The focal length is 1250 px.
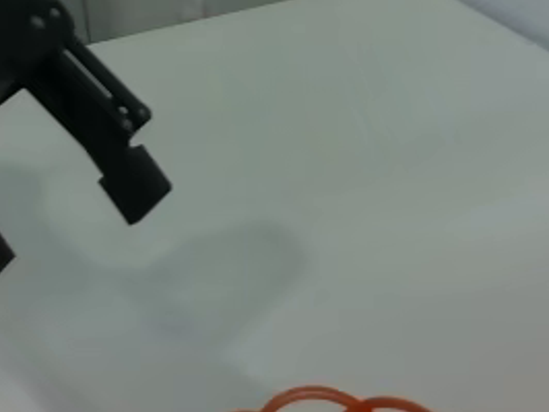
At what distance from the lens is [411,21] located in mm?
822

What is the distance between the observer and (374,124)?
2.280ft

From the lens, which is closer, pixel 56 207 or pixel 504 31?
pixel 56 207

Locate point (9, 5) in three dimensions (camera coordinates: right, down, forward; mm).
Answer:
(-77, -58, 357)

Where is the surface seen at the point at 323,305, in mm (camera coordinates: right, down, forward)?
(21, 44, 551)

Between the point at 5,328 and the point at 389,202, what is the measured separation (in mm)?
200

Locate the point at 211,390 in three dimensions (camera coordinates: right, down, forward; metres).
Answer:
(-0.025, 0.074, 0.502)

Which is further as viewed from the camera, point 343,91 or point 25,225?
point 343,91

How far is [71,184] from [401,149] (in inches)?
6.95

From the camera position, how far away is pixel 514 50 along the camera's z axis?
779mm

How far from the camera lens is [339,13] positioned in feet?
2.740

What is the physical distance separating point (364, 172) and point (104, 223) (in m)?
0.138

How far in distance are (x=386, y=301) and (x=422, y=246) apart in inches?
1.89

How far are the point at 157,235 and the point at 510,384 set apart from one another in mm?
186

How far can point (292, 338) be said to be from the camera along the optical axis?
1.740 ft

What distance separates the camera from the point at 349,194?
0.632 meters

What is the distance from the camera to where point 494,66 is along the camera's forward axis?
2.489 feet

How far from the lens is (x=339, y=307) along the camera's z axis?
54.9 cm

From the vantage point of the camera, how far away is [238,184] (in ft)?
2.105

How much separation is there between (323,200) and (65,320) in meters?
0.151
